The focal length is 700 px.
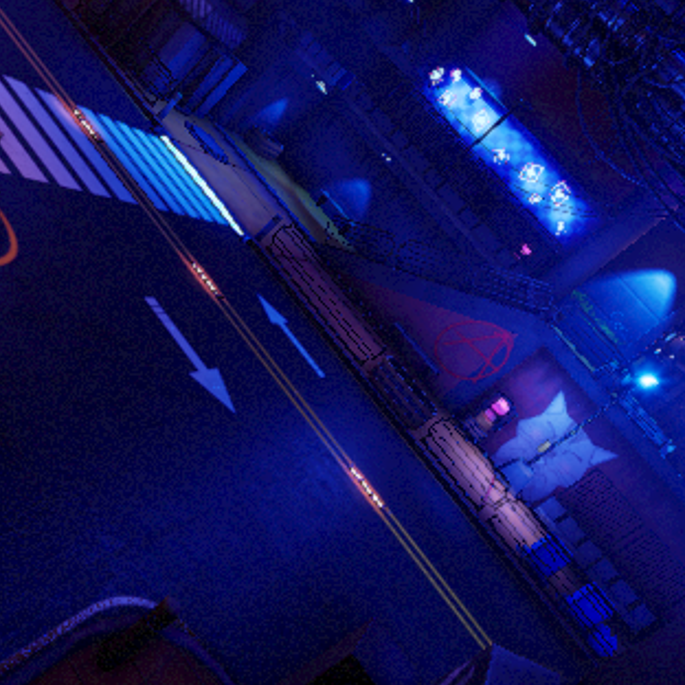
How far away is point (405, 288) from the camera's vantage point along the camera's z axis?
26793 mm

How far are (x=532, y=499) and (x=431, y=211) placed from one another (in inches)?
543

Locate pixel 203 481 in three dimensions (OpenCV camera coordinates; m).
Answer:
(-2.24, 2.20, 11.00)

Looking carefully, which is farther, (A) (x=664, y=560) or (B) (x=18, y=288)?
(A) (x=664, y=560)

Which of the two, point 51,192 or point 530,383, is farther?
point 530,383

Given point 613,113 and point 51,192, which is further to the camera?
point 613,113

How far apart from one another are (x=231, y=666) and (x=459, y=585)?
8767 mm

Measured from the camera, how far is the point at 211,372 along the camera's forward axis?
1383 cm

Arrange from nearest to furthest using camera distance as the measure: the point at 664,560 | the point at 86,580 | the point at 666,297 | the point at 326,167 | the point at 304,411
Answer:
the point at 86,580
the point at 304,411
the point at 664,560
the point at 326,167
the point at 666,297

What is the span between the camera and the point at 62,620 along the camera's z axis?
23.7 ft

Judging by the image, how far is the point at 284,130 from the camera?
3381cm

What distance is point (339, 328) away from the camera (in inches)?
888

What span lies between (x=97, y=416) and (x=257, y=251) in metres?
12.4

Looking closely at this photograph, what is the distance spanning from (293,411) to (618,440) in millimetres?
14369

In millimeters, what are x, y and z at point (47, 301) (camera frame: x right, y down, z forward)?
(-4754, -654, 10945)

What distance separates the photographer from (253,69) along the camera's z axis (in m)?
28.4

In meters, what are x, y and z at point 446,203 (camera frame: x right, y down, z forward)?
(4.68, -6.44, 32.64)

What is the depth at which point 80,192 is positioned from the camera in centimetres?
1471

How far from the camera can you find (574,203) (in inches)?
1459

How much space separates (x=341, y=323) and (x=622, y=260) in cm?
2594

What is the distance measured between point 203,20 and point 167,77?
2.69m

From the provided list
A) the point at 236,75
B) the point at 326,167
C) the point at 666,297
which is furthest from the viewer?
the point at 666,297

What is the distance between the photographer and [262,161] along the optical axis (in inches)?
1226
